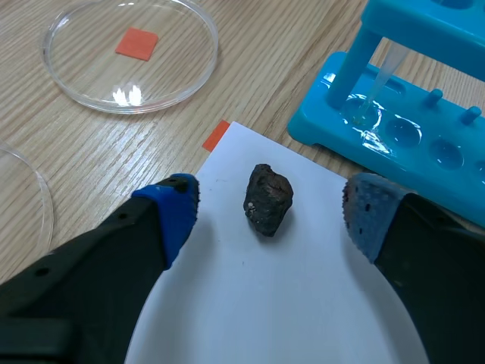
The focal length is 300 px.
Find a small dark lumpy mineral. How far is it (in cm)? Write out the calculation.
Position in the image: (267, 199)
Edge pixels: (251, 224), (280, 174)
Size in the image = sqrt((280 - 251)**2 + (224 - 174)**2) = 58 px
Real size ~ 2.3 cm
Depth = focal length * real size / size in the image = 300 * 2.3 / 58 = 11.9 cm
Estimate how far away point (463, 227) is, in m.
0.080
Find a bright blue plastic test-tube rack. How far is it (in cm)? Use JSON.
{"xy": [409, 114], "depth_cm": 14.4}
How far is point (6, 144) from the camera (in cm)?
13.3
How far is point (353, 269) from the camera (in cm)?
12.3
